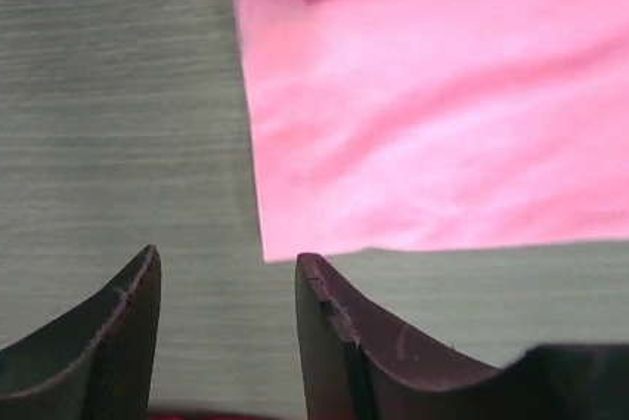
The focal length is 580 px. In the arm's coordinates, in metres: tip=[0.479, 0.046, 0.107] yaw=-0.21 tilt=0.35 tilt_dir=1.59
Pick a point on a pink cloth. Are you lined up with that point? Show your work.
Pink cloth: at (477, 9)
Going straight down, the gripper lands at: (252, 116)
Error right in the image ≈ 0.076 m
Error up in the image ≈ 0.043 m
Image right, in the arm's axes = (cos(yaw), sin(yaw)) = (cos(-0.21), sin(-0.21)) = (0.978, -0.208)
Image up, in the arm's axes = (-sin(yaw), cos(yaw)) = (0.208, 0.978)
Move = error right × image right + error up × image up = 0.076 × (0.978, -0.208) + 0.043 × (0.208, 0.978) = (0.083, 0.026) m
Target = tip + move = (0.479, 0.046) + (0.083, 0.026) = (0.562, 0.072) m
Length of the move = √(0.083² + 0.026²) = 0.087 m
Lined up (within 0.02 m)? 0.087 ≥ 0.02, so no
